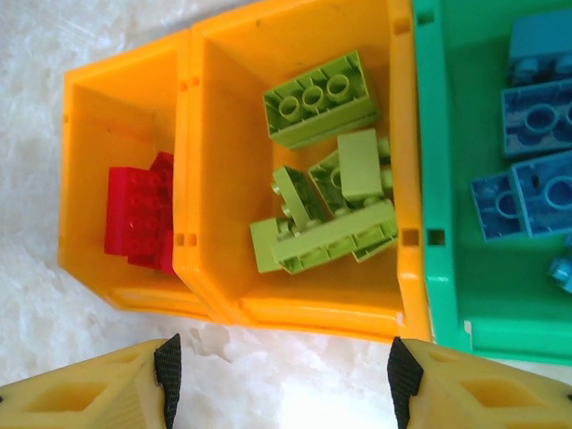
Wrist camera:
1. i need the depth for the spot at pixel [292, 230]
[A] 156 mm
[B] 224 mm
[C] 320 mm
B
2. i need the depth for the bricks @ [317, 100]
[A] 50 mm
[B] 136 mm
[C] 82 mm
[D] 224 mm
D
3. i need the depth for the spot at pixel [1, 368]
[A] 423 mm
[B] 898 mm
A
